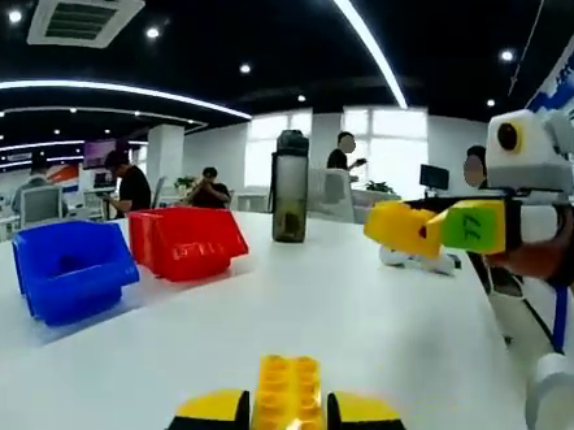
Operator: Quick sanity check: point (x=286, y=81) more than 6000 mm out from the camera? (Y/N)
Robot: N.
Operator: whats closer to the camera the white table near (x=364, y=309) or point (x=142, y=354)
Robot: Point (x=142, y=354).
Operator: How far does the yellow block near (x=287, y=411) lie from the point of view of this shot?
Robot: 93 mm.
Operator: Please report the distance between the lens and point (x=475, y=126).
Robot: 3944 mm.
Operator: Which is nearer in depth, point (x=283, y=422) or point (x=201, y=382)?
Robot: Point (x=283, y=422).
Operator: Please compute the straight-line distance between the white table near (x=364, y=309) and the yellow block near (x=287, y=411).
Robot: 178 mm.
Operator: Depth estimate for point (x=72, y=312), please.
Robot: 179 mm.
